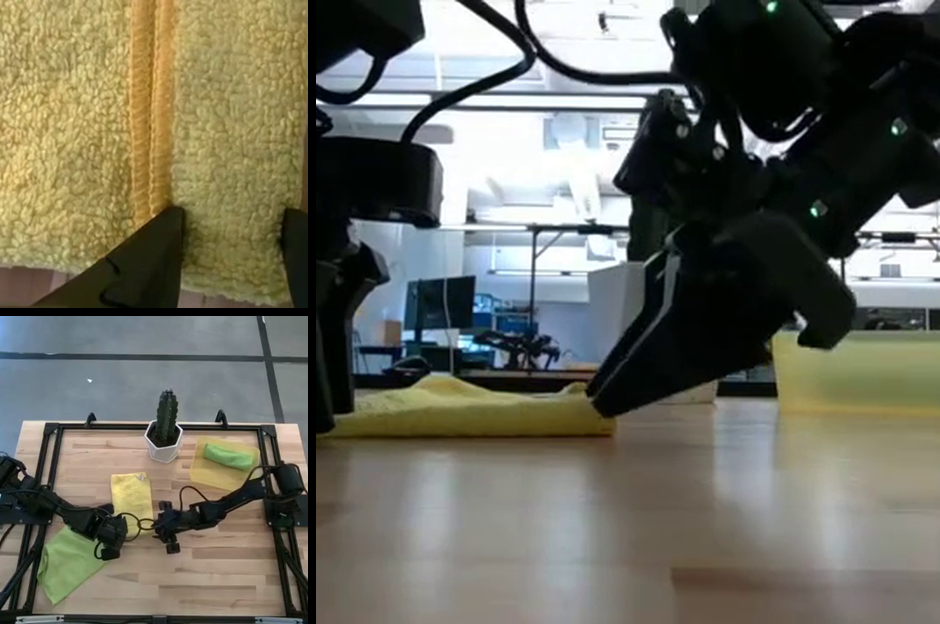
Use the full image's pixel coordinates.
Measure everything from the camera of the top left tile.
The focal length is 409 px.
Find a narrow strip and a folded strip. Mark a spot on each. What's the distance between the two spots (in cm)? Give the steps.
Narrow strip: at (230, 92), depth: about 10.1 cm
Folded strip: at (230, 200), depth: about 10.1 cm
Gap in the image plane: about 2.7 cm
Depth gap = 10.1 - 10.1 = 0.0 cm
Total distance = sqrt(gap in the image plane^2 + depth gap^2) = sqrt(2.7^2 + 0.0^2) = 2.7 cm
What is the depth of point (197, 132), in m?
0.102
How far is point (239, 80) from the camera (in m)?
0.100
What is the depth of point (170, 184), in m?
0.103
